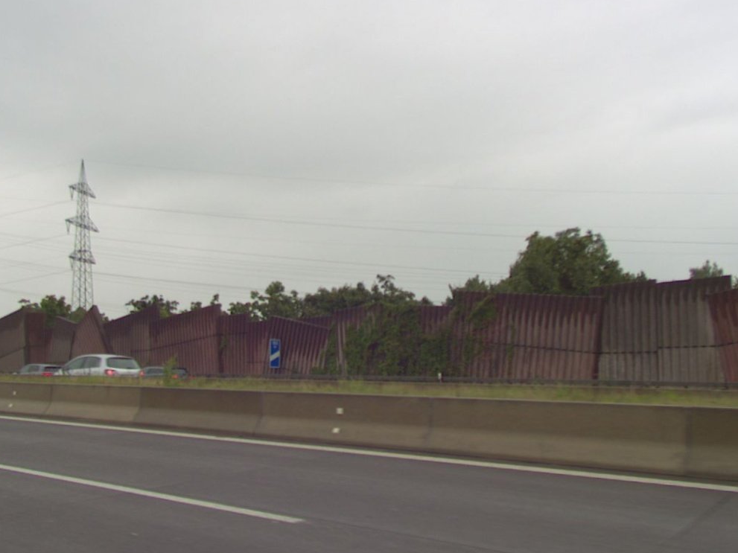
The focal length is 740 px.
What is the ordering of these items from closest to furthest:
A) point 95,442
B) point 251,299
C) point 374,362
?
point 95,442, point 374,362, point 251,299

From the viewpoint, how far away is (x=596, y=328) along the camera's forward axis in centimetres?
3139

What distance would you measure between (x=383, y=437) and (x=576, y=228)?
33.8m

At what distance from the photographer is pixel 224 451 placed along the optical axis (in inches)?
435

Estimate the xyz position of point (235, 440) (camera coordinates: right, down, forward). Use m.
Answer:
(-2.29, 2.75, 12.46)

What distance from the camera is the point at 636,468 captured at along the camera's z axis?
931 centimetres

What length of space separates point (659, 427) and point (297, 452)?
4.90m

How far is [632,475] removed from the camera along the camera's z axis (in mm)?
9418

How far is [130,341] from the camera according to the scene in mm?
48723

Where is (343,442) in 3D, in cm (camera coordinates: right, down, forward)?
(-42, 262, 1192)

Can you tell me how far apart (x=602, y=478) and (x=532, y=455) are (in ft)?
4.35

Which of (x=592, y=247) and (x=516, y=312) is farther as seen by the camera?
(x=592, y=247)

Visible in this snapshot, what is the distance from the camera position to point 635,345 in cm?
3067

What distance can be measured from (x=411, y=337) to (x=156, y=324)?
19035 millimetres

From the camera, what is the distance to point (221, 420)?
13661 millimetres

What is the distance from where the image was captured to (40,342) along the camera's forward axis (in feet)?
181

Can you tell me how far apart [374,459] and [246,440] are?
2971 millimetres

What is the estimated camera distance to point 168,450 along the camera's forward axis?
1109 cm

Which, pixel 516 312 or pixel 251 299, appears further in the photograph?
pixel 251 299

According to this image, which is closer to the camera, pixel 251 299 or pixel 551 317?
pixel 551 317

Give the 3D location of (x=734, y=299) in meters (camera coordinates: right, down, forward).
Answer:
(13.15, 0.90, 28.85)

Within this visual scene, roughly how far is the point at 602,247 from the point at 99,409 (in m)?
33.3

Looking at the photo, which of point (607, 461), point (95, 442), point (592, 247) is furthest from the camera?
point (592, 247)
